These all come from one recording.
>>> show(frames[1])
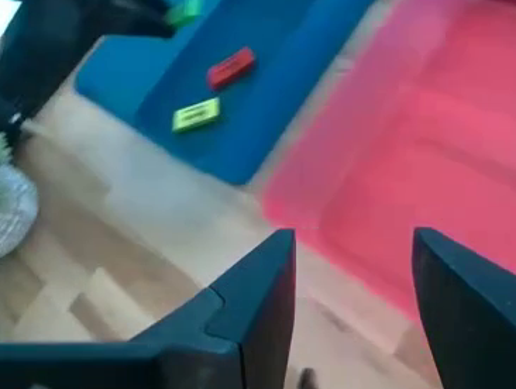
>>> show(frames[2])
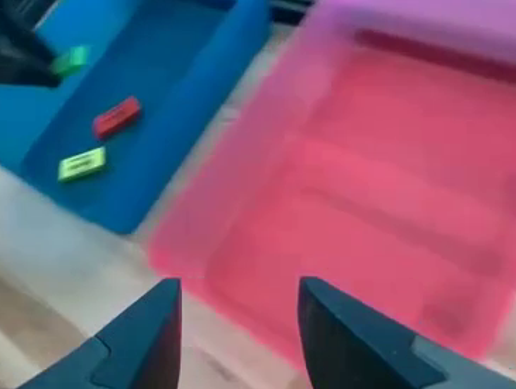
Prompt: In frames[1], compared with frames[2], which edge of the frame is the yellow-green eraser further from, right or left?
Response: left

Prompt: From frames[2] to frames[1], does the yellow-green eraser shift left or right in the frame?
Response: right

